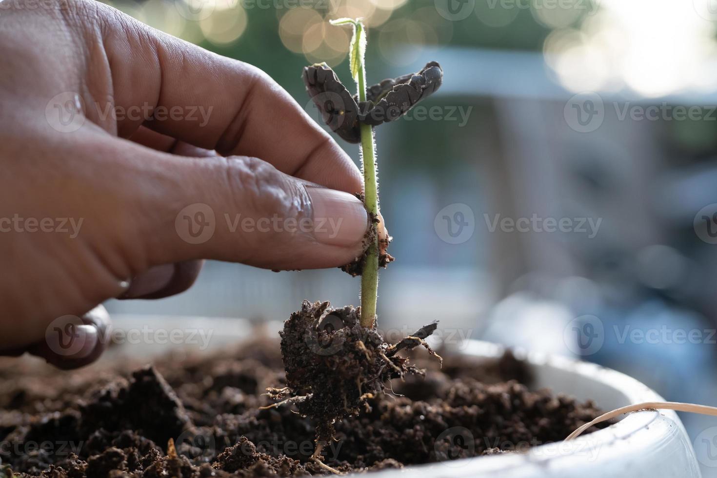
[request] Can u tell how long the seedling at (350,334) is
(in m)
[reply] 0.113
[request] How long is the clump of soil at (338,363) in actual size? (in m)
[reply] 0.043
